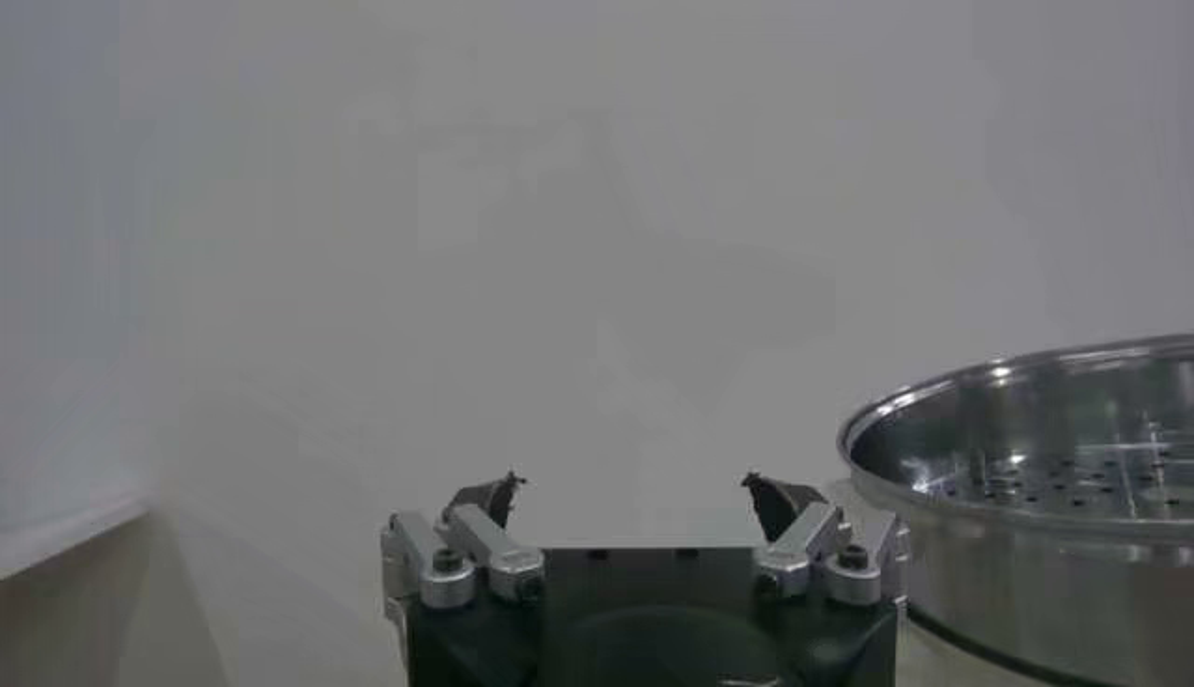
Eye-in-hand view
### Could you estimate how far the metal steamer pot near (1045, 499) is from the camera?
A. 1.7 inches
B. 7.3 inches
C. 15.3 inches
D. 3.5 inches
C. 15.3 inches

